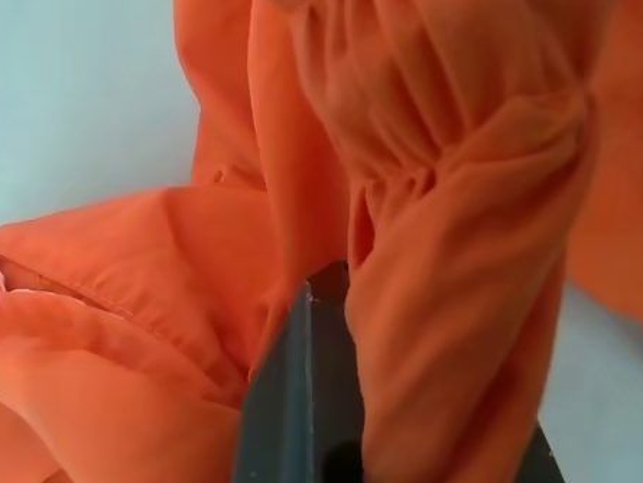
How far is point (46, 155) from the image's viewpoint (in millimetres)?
201

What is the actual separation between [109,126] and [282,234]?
0.424ft

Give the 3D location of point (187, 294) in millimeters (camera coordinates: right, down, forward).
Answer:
(-25, 10, 105)

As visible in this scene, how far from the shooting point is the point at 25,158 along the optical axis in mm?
203

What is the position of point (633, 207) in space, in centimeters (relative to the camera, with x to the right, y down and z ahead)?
(7.1, -0.8, 13.2)

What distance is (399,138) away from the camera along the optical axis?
0.197ft

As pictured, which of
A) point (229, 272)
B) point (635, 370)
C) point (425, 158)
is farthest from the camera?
point (635, 370)

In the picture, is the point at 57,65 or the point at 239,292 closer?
the point at 239,292

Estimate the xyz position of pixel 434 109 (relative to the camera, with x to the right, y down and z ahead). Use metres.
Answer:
(0.011, -0.013, 0.059)

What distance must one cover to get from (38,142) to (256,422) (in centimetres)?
17.6

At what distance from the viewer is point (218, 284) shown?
4.22 inches

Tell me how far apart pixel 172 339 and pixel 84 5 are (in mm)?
147

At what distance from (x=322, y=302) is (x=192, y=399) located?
0.031 metres

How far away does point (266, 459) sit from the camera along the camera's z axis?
0.060m

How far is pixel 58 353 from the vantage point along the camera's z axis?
0.318 ft

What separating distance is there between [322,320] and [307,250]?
2.0 cm

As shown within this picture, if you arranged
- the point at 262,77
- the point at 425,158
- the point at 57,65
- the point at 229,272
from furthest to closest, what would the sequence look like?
1. the point at 57,65
2. the point at 229,272
3. the point at 262,77
4. the point at 425,158

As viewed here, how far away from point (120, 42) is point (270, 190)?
131mm

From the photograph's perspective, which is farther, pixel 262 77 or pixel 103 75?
pixel 103 75

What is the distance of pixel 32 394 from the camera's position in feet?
0.305

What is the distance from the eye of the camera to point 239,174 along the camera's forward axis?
114 millimetres

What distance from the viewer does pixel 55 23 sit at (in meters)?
0.198

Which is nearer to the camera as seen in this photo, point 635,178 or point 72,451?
point 72,451
